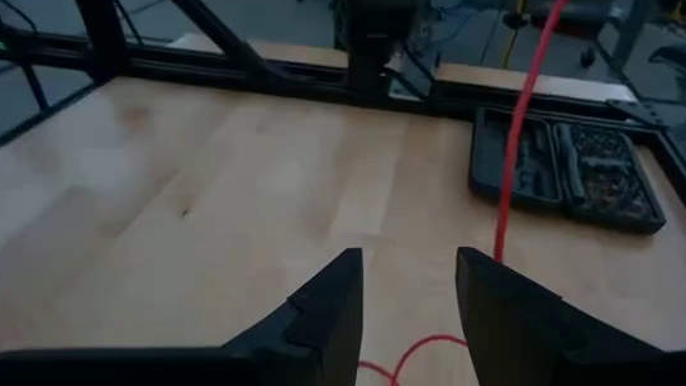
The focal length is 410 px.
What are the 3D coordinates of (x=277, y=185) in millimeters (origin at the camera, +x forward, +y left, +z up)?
(414, 64, 8)

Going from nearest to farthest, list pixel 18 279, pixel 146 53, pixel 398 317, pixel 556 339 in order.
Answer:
pixel 556 339 → pixel 398 317 → pixel 18 279 → pixel 146 53

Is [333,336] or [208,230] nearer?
[333,336]

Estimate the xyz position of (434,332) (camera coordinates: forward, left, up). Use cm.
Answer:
(28.9, -6.6, -9.9)

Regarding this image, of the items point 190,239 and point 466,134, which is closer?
point 190,239

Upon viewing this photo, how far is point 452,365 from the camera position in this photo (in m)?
0.270

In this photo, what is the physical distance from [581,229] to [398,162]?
7.59 inches

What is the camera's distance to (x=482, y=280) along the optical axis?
0.082 m

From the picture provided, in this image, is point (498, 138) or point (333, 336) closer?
point (333, 336)

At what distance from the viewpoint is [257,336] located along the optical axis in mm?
62

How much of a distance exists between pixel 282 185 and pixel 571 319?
0.364 meters

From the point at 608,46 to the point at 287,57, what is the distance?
8.342 feet

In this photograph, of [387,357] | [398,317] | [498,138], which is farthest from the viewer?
[498,138]

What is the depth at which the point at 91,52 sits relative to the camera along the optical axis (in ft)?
1.972

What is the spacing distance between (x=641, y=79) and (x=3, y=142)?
2.858 metres

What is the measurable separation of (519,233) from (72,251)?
0.381 metres

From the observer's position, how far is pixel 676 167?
417mm

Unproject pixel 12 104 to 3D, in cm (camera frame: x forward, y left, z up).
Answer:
(54.3, 41.7, 11.2)

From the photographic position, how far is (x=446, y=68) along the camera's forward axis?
2.047 ft

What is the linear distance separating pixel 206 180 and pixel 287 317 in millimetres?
376

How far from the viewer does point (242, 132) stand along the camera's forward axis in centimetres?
49.0

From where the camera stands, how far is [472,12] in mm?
2441

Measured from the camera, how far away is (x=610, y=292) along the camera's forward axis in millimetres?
313
